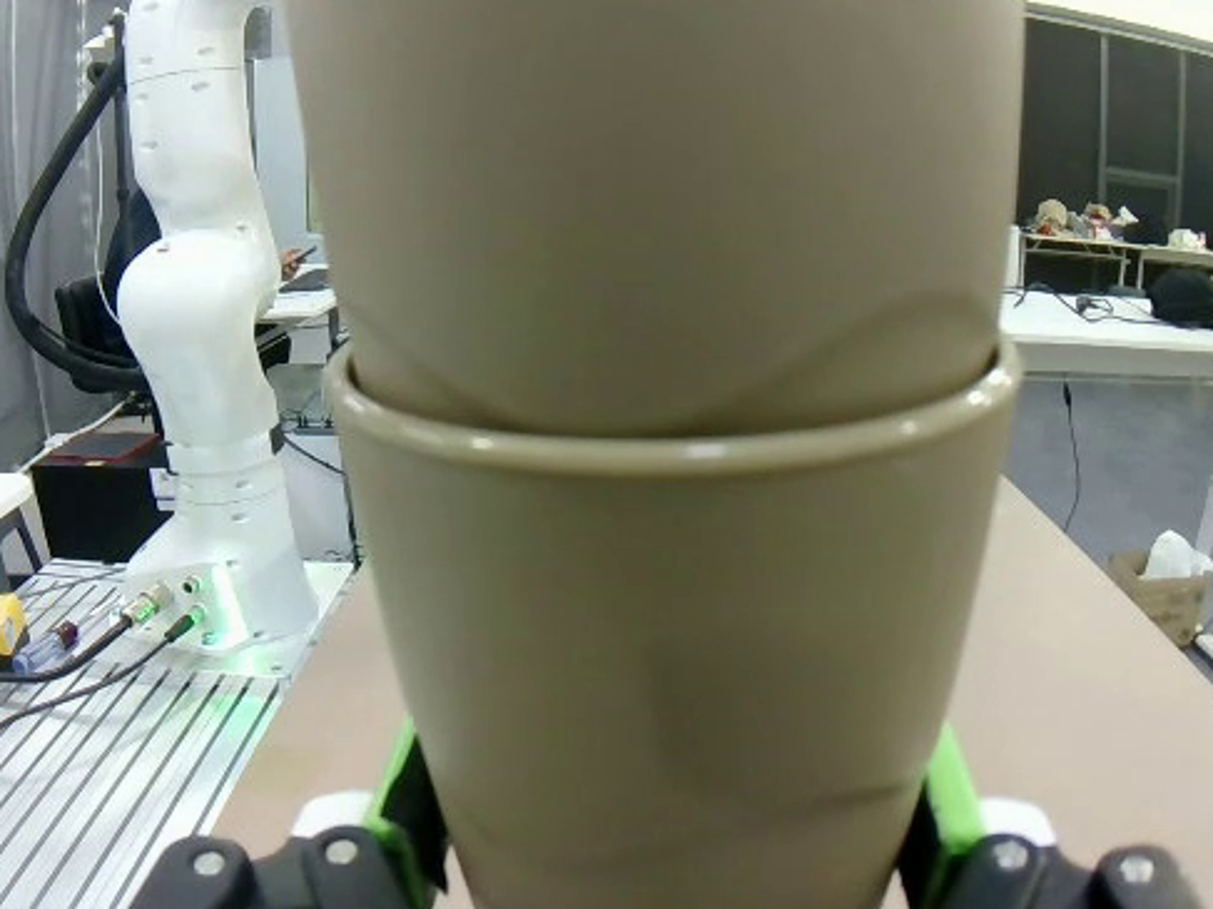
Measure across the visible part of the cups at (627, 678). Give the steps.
True span ≈ 6.0 cm
Opposite edges: (398, 678), (949, 680)
Span in pixels = √((949 - 398)² + (680 - 678)²) = 551 px
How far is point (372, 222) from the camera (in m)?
0.07
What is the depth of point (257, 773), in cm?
43.3
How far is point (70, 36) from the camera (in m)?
3.41
